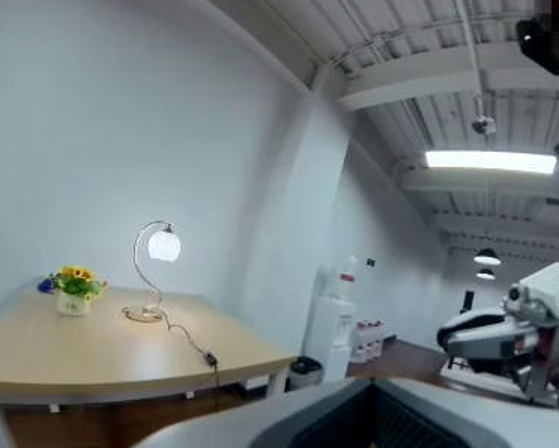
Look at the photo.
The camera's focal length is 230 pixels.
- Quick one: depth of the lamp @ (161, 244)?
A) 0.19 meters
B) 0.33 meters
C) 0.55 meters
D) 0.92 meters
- D
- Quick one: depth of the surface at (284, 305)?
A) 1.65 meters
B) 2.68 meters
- A
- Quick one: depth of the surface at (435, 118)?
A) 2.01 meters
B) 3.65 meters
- A
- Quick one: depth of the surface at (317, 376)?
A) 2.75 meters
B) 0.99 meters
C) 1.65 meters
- C
